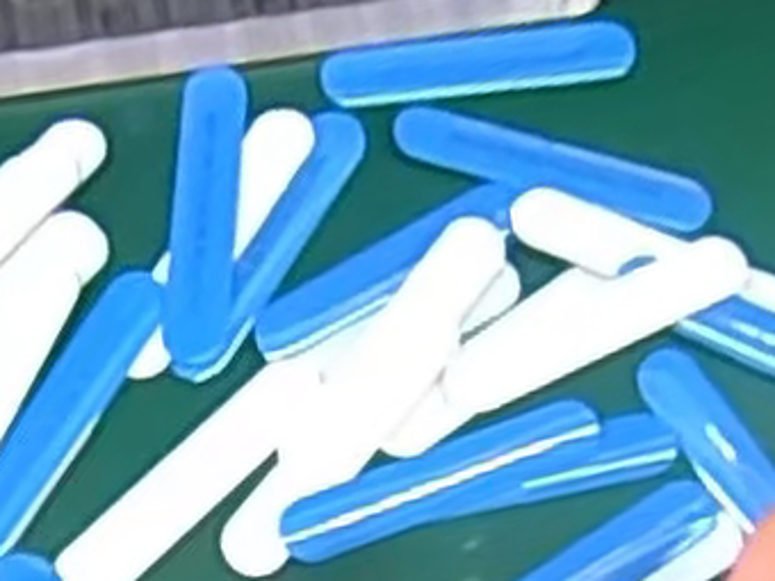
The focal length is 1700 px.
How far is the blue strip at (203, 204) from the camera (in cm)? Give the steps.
Edges: (214, 69), (192, 377)
Actual size ≈ 4.8 cm
Size in pixels = √((214 − 192)² + (377 − 69)²) = 309 px
Depth = focal length × actual size / size in pixels = 1700 × 4.8 / 309 = 26.4 cm
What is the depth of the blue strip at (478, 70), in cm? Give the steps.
Edges: (319, 82), (637, 47)
Actual size ≈ 5.1 cm
Size in pixels = √((637 − 319)² + (82 − 47)²) = 320 px
Depth = focal length × actual size / size in pixels = 1700 × 5.1 / 320 = 27.1 cm
